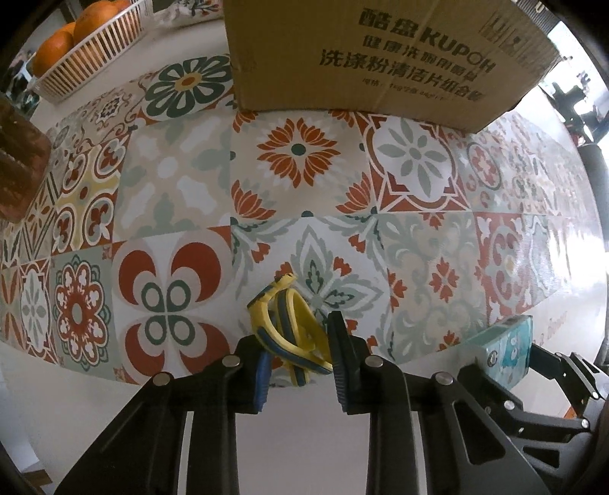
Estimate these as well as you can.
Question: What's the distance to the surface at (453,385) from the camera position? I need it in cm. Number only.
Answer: 6

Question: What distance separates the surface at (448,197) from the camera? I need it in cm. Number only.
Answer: 15

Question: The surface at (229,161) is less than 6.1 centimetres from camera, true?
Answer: no

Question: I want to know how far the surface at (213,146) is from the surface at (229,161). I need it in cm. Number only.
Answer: 2

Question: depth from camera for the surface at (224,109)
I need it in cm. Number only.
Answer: 15

